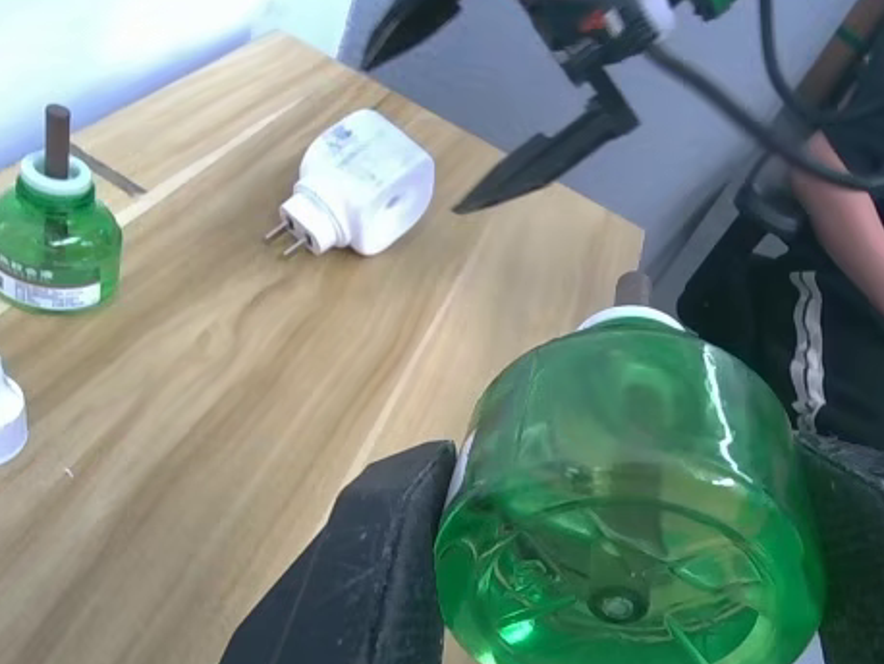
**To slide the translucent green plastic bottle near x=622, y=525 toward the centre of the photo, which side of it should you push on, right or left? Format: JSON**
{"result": "right"}

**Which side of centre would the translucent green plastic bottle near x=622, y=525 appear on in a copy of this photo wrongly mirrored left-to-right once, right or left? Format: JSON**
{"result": "left"}

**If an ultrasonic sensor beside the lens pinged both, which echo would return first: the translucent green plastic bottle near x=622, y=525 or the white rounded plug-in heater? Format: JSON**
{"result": "the translucent green plastic bottle"}

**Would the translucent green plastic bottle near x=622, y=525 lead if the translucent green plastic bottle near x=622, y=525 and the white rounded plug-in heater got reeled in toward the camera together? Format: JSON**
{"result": "yes"}

